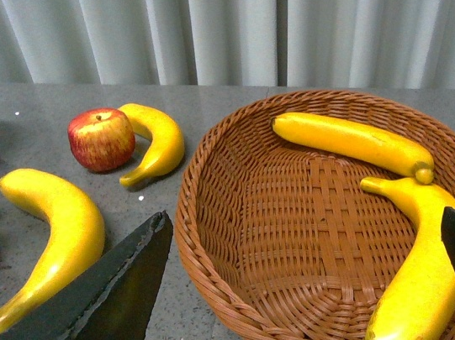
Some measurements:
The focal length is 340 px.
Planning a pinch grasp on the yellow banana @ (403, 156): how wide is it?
0.038 m
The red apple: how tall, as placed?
0.065 m
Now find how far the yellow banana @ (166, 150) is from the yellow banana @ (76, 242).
0.146 m
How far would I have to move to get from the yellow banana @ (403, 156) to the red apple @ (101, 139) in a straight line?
0.318 m
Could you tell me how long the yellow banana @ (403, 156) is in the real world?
0.176 m
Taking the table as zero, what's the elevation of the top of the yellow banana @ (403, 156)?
0.059 m
